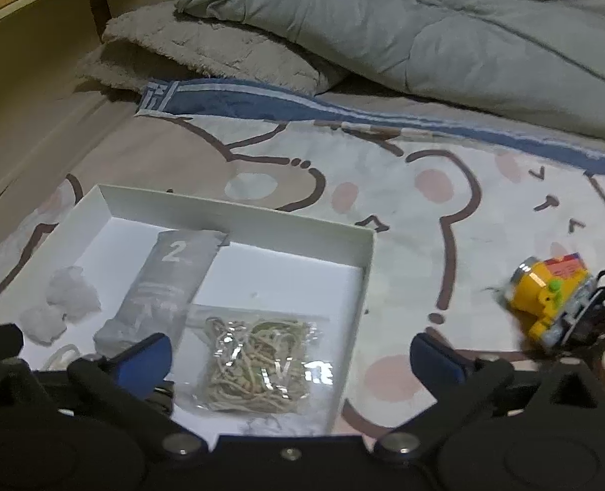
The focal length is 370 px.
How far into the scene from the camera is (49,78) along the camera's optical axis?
0.716 meters

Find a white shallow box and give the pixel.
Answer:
(363, 277)

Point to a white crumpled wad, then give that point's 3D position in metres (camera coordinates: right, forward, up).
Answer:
[61, 303], at (-0.227, 0.296, -0.055)

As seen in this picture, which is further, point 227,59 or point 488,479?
point 227,59

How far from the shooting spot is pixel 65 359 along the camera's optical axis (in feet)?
0.918

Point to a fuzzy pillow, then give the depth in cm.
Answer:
(206,47), 53.2 cm

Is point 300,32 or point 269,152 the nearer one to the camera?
point 269,152

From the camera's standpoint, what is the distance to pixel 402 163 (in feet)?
1.402

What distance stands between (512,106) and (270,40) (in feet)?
1.385

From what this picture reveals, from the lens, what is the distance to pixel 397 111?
0.574 metres

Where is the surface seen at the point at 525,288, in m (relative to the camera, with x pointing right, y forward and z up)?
(0.189, 0.274, -0.036)

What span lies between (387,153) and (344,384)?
11.83 inches

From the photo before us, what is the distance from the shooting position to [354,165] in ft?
1.443

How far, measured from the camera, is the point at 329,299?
32.9 cm

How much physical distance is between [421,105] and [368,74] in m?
0.104

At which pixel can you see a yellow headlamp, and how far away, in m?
(556, 298), 0.248 m

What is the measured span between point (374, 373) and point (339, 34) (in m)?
0.506

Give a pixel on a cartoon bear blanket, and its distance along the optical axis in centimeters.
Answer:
[436, 197], 39.0 centimeters

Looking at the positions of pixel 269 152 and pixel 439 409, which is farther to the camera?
pixel 269 152

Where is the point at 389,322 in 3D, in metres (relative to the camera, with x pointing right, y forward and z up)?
(0.075, 0.308, -0.065)

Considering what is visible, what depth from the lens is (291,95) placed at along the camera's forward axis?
54.3 centimetres

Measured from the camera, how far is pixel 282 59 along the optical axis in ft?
1.850

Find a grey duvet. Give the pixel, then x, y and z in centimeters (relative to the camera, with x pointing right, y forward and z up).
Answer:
(436, 22), at (24.0, 54.5, 39.5)
